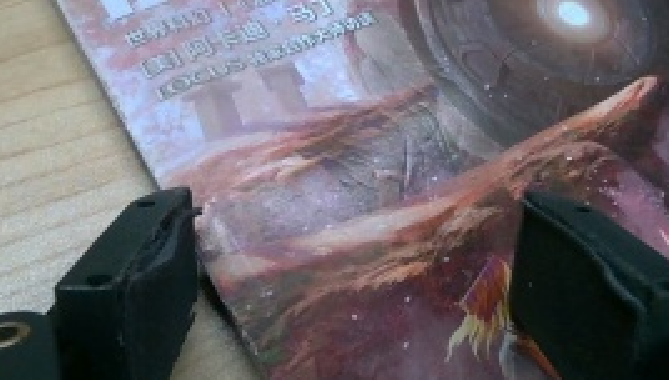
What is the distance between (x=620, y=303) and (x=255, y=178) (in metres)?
0.070

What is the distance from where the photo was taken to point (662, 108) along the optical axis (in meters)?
0.140

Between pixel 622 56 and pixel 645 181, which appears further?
pixel 622 56

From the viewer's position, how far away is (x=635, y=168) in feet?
0.388

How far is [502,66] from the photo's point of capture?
5.52 inches

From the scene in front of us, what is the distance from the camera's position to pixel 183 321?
0.282 feet

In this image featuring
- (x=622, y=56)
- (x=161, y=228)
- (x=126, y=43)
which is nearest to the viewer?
(x=161, y=228)

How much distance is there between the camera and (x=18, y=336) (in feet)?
0.199

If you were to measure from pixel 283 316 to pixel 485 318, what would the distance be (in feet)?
0.115

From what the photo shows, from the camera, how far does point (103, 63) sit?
0.402 ft

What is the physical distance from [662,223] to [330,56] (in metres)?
0.080

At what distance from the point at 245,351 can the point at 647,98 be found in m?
0.116

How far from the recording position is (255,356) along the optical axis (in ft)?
0.318

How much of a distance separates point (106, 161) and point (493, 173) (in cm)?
8.1

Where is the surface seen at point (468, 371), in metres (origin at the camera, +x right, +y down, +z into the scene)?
(0.024, 0.033, 0.099)

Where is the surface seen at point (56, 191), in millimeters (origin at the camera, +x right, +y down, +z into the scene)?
(-58, 0, 109)

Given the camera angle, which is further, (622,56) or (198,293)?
(622,56)

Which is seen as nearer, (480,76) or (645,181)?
(645,181)

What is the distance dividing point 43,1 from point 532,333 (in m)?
0.136

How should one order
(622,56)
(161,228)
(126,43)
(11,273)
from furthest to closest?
(622,56), (126,43), (11,273), (161,228)

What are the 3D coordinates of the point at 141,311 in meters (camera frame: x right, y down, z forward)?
(-0.024, 0.015, 0.067)

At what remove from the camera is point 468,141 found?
123 millimetres

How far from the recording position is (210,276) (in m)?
0.093
